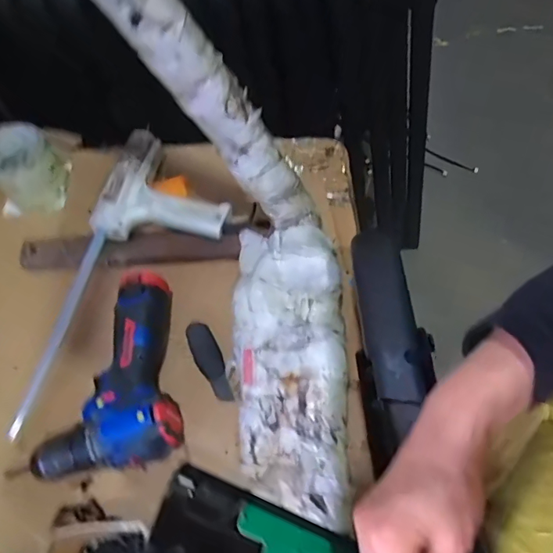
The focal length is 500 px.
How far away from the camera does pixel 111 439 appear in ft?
1.608

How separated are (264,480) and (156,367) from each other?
176 mm

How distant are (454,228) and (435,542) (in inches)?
78.72

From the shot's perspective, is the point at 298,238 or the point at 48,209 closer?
the point at 298,238

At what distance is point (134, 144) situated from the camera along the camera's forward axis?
70.6cm

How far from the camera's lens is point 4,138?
0.690m

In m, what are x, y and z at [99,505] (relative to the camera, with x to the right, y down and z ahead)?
(-0.179, 0.233, 0.517)

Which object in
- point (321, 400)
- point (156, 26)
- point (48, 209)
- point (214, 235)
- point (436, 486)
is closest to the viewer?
point (436, 486)

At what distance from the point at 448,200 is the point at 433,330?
55.1 cm

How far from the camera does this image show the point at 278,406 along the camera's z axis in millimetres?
500

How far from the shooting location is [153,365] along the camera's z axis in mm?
554

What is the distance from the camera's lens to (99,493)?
0.522 m

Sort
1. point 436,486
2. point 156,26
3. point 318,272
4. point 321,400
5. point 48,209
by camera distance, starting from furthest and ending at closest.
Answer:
1. point 48,209
2. point 318,272
3. point 321,400
4. point 156,26
5. point 436,486

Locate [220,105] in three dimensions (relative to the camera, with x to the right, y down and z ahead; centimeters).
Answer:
(-5.1, -15.8, 46.0)

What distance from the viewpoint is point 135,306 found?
558 mm

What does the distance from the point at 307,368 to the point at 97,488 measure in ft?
0.819

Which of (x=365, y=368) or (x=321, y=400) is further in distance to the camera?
(x=321, y=400)

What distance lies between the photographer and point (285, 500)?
45.4cm

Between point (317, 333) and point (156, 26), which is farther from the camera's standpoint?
point (317, 333)

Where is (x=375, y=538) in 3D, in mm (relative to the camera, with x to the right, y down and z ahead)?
(58, 153, 288)

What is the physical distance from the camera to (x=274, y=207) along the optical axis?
597 mm

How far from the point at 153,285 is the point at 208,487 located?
29.6 centimetres

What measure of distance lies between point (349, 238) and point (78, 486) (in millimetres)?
424
